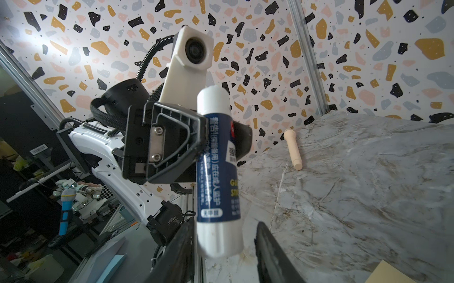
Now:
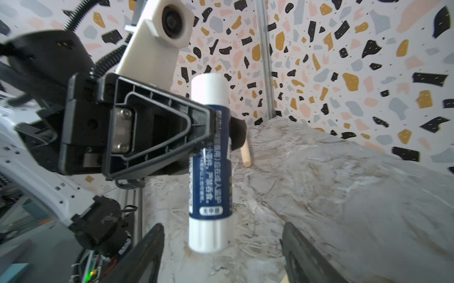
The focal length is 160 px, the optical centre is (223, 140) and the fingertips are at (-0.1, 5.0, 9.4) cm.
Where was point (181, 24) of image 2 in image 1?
[203, 50]
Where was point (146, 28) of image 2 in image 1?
[177, 61]
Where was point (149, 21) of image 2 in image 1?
[176, 56]
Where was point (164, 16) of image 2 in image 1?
[187, 48]
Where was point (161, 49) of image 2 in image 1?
[190, 74]
